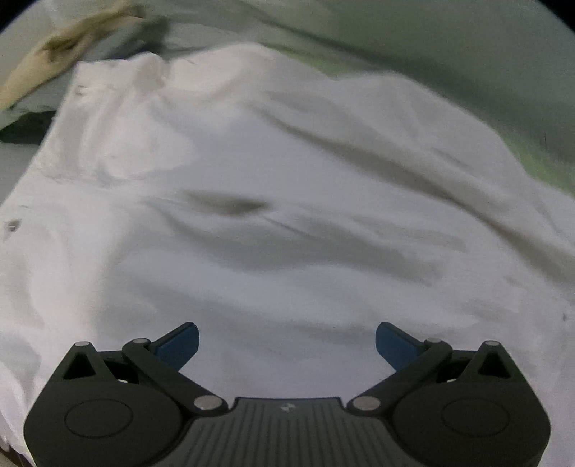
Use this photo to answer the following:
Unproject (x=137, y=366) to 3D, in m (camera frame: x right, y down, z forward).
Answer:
(-0.048, 0.036, 0.072)

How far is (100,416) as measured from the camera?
4.4cm

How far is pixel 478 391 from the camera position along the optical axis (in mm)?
52

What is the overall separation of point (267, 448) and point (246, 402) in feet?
0.054

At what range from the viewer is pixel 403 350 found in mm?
100

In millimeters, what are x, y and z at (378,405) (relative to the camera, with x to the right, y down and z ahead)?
(24, 38, 57)

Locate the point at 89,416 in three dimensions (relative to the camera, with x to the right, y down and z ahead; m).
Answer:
(-0.048, 0.039, 0.042)

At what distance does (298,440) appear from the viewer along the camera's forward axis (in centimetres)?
4.6

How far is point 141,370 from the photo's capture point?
0.070 meters

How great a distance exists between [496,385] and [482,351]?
25 mm

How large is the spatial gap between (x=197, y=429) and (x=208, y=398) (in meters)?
0.013

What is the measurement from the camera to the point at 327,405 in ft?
0.190

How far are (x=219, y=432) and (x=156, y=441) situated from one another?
0.047ft

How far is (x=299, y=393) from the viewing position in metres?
0.146

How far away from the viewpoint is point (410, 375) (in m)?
0.069

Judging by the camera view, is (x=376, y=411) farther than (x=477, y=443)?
Yes

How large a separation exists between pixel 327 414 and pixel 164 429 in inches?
1.49

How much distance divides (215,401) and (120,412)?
2.5cm

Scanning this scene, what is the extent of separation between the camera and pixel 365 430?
4.8 cm
